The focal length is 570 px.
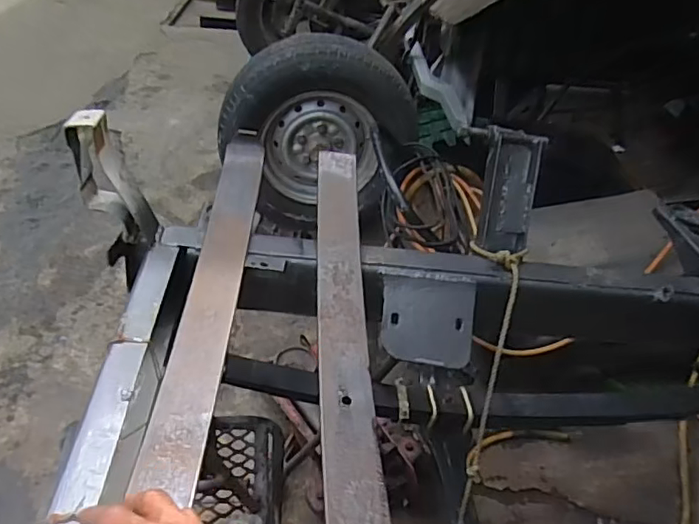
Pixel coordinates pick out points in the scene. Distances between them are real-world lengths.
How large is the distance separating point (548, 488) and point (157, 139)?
7.191ft

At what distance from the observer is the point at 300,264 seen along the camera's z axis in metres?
0.874

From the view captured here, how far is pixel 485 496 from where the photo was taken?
4.656 ft

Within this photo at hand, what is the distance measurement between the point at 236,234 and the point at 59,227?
1.499m

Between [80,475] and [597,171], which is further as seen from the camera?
[597,171]

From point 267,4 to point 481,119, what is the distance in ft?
4.282

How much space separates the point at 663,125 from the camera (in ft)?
6.821

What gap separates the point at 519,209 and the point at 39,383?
140.9 centimetres

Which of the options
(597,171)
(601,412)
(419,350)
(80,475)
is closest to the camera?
(80,475)

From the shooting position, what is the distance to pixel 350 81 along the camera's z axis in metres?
1.492

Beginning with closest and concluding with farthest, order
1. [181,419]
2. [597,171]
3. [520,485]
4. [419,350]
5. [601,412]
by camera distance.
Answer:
[181,419] < [419,350] < [601,412] < [520,485] < [597,171]

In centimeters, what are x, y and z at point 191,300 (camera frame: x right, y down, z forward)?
(-21.4, 5.2, 76.7)

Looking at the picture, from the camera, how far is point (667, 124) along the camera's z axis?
204.5 centimetres

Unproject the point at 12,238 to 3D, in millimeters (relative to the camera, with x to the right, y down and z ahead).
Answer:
(-1226, -85, 2033)

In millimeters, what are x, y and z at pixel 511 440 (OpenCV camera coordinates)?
(439, 483, 1573)

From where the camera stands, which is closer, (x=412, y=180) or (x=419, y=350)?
(x=419, y=350)

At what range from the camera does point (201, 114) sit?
278.7 centimetres

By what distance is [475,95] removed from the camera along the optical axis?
160.7cm

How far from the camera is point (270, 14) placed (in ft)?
8.167

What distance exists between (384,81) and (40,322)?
4.204 ft

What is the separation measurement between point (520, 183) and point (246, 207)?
17.61 inches

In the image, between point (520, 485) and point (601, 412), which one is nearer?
point (601, 412)

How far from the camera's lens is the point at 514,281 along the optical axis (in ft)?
2.948
